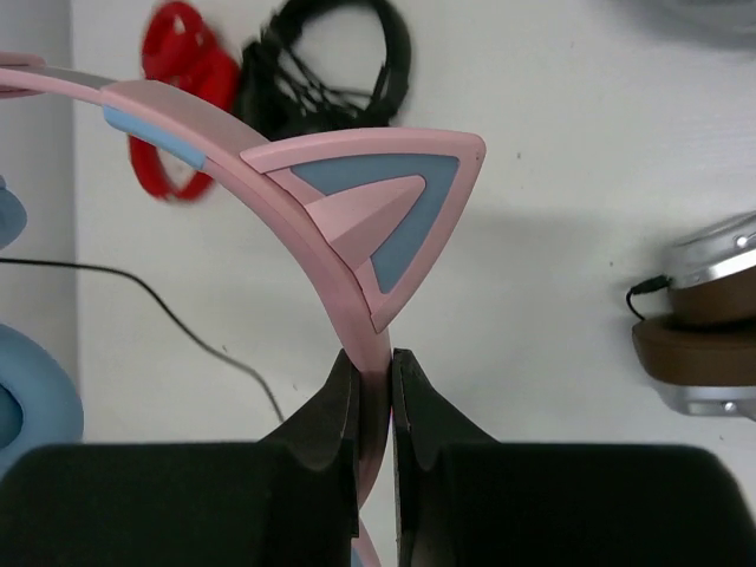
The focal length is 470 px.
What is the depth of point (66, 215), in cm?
75.3
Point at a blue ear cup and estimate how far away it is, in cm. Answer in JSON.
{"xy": [40, 402], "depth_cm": 15.9}
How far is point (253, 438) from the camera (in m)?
0.511
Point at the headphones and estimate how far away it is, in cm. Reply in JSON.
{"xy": [258, 106], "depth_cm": 39.6}
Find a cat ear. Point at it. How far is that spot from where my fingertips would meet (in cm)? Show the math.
Where the fingertips would meet: at (377, 356), depth ≈ 14.9 cm
Cat ear: at (384, 191), depth ≈ 10.5 cm
Forward = object depth − fingertip depth = 10.5 − 14.9 = -4.4 cm
Right of the fingertips ≈ 0.2 cm
Down from the fingertips ≈ -4.3 cm
Straight-line distance = √(forward² + right² + down²) = √((-4.4)² + 0.2² + (-4.3)²) = 6.2 cm
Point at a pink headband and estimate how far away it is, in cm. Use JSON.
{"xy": [363, 203], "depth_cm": 10.5}
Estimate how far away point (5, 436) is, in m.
0.159
